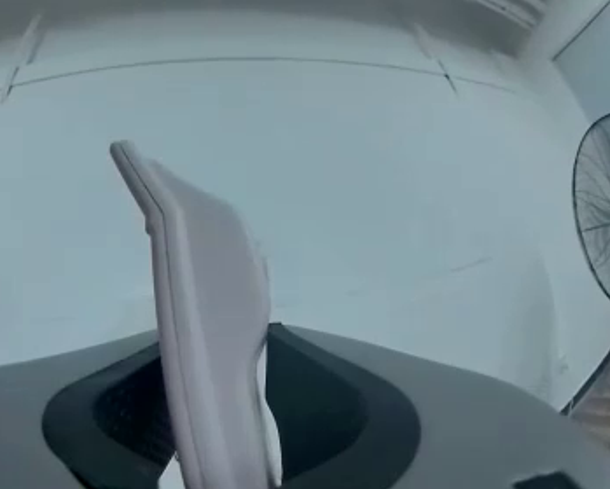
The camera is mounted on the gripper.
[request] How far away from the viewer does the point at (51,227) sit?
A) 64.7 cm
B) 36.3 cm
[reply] A
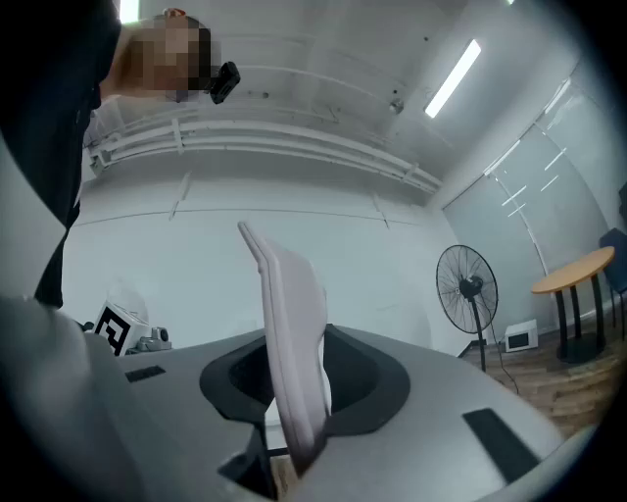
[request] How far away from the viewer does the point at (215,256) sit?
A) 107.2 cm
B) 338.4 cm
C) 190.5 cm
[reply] A
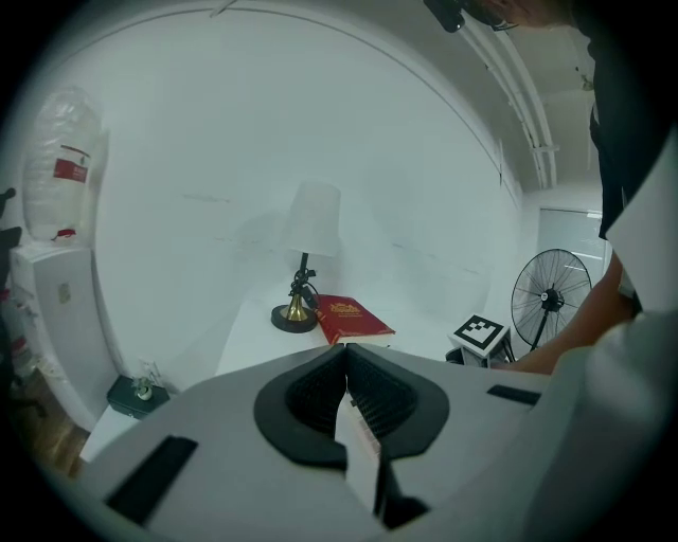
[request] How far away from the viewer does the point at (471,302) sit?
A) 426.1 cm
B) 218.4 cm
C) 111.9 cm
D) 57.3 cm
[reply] C
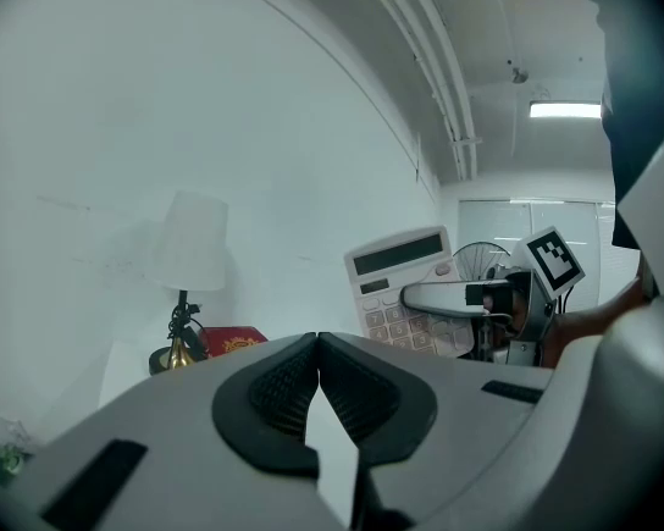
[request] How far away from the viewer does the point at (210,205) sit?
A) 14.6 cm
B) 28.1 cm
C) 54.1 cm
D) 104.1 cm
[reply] B
